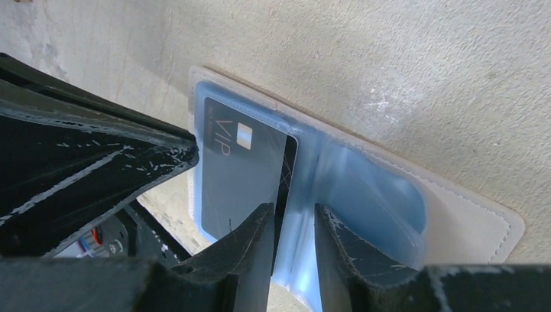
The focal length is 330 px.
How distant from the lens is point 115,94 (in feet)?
0.830

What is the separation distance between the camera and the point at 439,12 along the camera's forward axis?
0.313ft

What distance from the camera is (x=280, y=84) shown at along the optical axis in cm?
14.5

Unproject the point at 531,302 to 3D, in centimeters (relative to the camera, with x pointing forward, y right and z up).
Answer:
(2.9, 2.4, -1.4)

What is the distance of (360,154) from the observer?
12.7cm

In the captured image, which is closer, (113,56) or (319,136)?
(319,136)

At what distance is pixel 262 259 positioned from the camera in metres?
0.097

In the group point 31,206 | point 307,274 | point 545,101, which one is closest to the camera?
point 545,101

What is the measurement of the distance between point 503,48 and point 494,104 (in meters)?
0.016

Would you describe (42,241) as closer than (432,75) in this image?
No

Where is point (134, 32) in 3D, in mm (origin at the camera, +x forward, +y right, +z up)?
(207, -86, 75)

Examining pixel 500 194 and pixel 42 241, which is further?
pixel 42 241

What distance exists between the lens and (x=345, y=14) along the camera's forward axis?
0.115 meters

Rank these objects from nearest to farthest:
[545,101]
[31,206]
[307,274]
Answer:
[545,101] → [31,206] → [307,274]

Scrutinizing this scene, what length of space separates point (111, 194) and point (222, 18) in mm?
92

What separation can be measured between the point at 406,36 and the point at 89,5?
8.82 inches

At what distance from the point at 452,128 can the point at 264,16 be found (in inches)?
3.43

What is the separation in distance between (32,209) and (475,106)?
15.2 centimetres

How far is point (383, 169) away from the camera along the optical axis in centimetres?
12.2

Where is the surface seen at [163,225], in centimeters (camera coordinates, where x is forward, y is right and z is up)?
(27.5, -9.1, -5.6)

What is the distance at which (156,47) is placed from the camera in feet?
0.649

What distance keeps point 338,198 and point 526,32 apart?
0.280ft

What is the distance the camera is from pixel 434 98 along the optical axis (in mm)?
104
